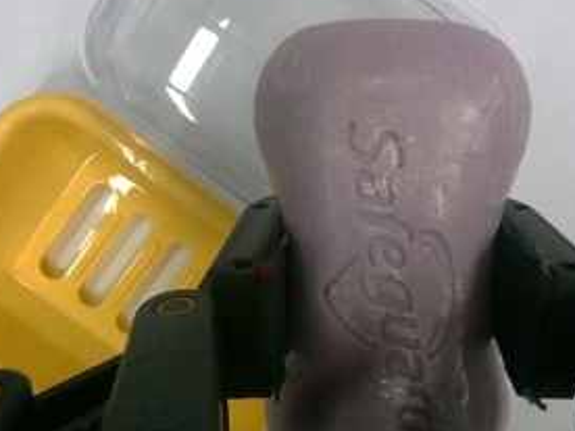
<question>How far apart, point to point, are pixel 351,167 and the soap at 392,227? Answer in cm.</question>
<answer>1.2</answer>
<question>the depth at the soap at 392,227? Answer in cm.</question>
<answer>7.1</answer>
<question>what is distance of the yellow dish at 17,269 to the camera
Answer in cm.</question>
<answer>18.3</answer>
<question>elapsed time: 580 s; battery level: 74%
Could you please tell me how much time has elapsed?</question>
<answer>The elapsed time is 580 s.</answer>
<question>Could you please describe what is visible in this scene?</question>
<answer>A light purple bar of soap is held between two dark gripper jaws. Behind it, a yellow dish with slots and a clear plastic piece rest on a pale surface.</answer>
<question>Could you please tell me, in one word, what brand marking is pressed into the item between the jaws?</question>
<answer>Safeguard</answer>
